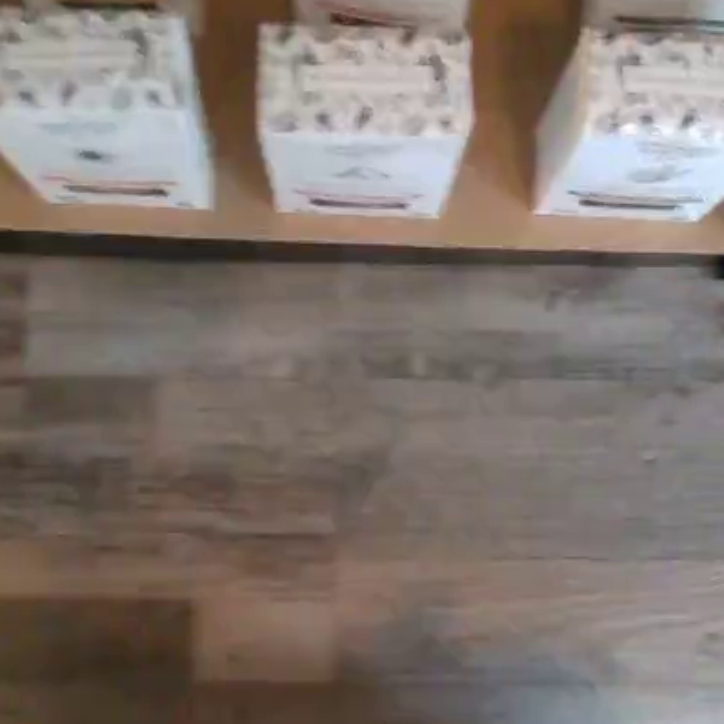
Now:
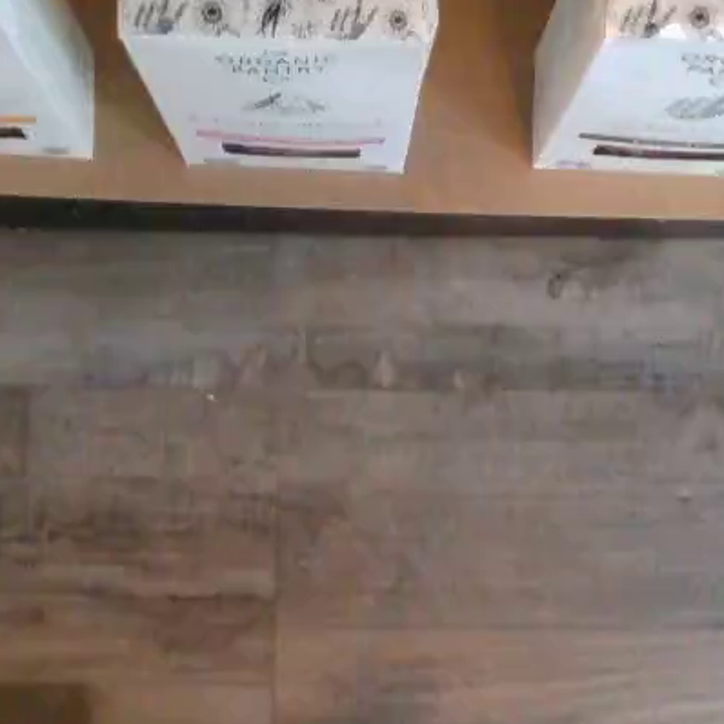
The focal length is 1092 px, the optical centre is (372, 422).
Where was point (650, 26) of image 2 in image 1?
[614, 125]
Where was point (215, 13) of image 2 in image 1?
[325, 119]
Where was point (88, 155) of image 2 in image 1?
[208, 207]
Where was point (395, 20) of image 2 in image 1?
[445, 123]
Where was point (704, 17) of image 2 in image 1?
[651, 119]
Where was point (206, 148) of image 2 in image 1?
[298, 202]
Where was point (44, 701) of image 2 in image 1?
[164, 613]
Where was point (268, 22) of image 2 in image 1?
[360, 124]
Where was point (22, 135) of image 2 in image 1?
[165, 193]
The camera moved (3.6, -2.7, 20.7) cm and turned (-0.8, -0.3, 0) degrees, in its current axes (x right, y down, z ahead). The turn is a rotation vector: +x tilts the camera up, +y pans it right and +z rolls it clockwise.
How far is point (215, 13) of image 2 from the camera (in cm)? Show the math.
In image 1: (325, 119)
Lens distortion: small
Without the rotation = (325, 119) rotated by (0.8, 0.3, 0) degrees = (331, 103)
Shift in x = 331 - 215 = 116 px
Pixels from centre = 331 - 372 = -41 px
Depth = (focal length * move right - pixels from centre * move ahead) / shift = (1092 * 3.6 - (-41) * 20.7) / 116 = (3931.2 - (-848.7)) / 116 = 4779.9 / 116 = 41.2 cm
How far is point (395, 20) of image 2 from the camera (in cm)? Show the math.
In image 1: (445, 123)
Lens distortion: small
Without the rotation = (445, 123) rotated by (0.8, 0.3, 0) degrees = (451, 106)
Shift in y = 106 - 20 = 86 px
Pixels from centre = 106 - 422 = -316 px
Depth = (focal length * move down - pixels from centre * move ahead) / shift = (1092 * (-2.7) - (-316) * 20.7) / 86 = (-2948.4 - (-6541.2)) / 86 = 3592.8 / 86 = 41.8 cm
